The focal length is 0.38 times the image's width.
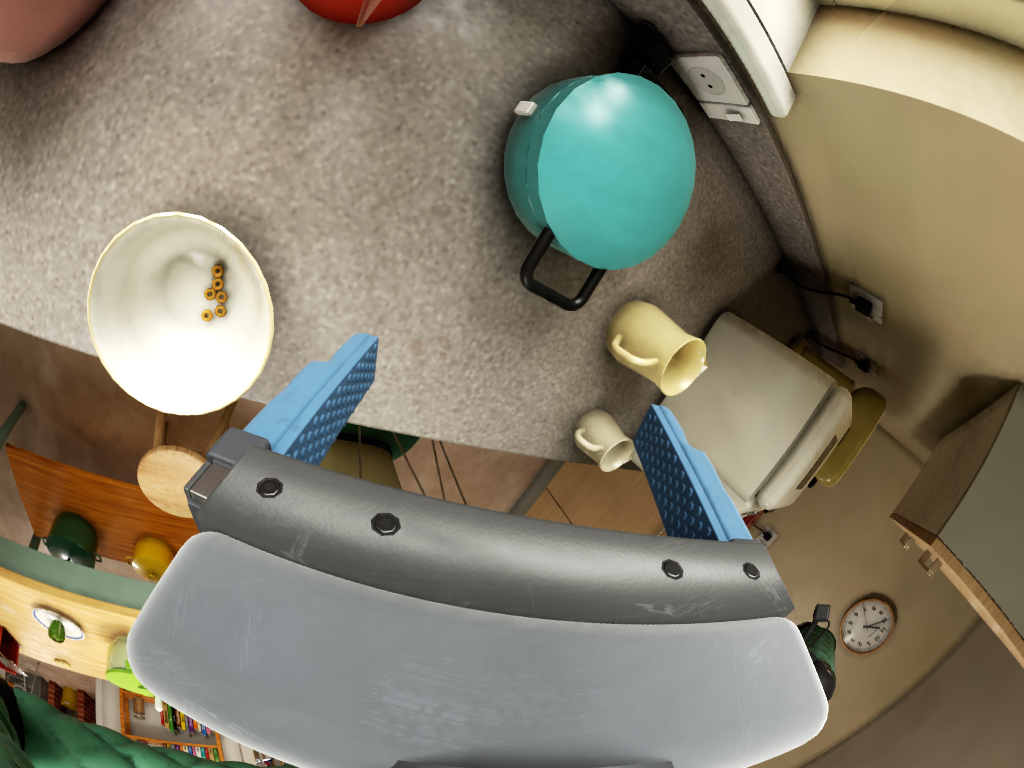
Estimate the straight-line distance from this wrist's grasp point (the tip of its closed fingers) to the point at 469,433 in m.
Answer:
0.410

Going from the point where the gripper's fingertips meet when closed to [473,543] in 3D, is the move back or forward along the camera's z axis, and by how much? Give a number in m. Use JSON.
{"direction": "back", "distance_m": 0.095}

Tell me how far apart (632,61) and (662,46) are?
4.4 centimetres

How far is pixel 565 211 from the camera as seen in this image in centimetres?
32.3

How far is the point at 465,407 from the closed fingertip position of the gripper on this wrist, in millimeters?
377

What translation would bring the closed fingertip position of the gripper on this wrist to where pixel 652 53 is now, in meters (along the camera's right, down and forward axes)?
(0.155, -0.369, 0.150)

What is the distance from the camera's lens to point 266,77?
0.708 feet

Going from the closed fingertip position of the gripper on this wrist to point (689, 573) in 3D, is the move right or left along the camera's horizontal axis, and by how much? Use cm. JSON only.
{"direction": "right", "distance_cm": 3.2}

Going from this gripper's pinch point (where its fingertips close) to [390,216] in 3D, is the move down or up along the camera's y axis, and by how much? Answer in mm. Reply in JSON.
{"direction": "up", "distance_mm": 167}

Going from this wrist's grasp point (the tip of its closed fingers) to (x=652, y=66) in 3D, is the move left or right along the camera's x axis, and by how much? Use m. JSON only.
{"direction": "right", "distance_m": 0.157}

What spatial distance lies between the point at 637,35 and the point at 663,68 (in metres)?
0.050

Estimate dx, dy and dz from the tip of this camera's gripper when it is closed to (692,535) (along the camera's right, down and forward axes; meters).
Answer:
(0.052, 0.041, -0.052)

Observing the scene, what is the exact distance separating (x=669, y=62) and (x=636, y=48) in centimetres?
4.3

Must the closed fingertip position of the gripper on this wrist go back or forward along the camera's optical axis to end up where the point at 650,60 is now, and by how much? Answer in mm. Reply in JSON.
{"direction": "forward", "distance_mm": 156}

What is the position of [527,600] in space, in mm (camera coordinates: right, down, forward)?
(2, 31, 51)

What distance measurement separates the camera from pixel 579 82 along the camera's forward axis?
274 millimetres

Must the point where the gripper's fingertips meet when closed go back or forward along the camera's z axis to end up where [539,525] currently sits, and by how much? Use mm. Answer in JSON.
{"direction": "back", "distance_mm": 88}

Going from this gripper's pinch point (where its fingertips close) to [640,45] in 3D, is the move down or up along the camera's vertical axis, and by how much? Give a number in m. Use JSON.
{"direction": "up", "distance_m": 0.382}

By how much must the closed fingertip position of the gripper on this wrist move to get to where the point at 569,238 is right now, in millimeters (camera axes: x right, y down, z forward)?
(53, -139, 193)

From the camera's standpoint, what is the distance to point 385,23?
231 mm
